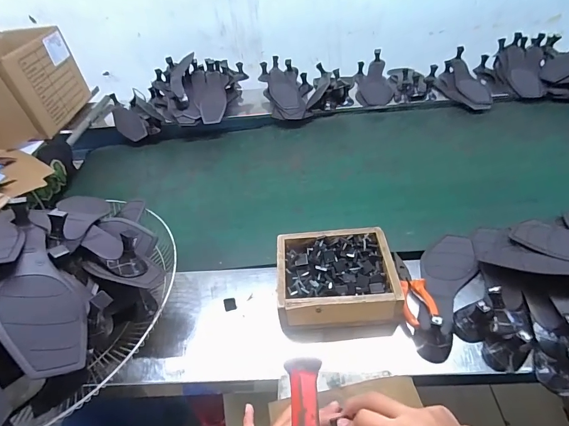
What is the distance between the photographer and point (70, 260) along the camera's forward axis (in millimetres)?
490

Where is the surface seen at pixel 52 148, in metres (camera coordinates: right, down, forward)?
(-0.656, -0.182, 0.978)

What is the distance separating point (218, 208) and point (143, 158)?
41.3cm

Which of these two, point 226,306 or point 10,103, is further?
point 10,103

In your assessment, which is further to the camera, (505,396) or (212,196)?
(505,396)

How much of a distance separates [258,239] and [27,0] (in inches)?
74.88

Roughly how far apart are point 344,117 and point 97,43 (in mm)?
1499

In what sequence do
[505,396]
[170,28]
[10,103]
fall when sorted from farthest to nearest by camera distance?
[170,28] → [505,396] → [10,103]

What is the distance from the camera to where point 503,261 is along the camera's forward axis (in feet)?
1.74

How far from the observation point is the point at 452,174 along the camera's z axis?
0.81 metres

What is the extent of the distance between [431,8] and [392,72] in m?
0.79

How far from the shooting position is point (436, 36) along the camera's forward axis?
5.703 feet

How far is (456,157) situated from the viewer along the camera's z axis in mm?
835

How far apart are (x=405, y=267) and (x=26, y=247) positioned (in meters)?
0.55

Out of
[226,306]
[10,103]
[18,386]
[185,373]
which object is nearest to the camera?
[18,386]

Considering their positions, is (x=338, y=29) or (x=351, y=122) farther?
(x=338, y=29)

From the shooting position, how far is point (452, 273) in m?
0.57

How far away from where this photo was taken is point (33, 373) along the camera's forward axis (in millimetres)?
361

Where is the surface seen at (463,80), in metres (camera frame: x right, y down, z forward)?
(0.531, -0.393, 1.028)

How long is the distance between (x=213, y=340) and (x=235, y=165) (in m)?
0.53

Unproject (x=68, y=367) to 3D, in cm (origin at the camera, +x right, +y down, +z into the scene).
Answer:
(-23.8, 17.1, 38.1)

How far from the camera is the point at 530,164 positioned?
797 mm

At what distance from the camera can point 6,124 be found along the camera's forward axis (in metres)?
0.94
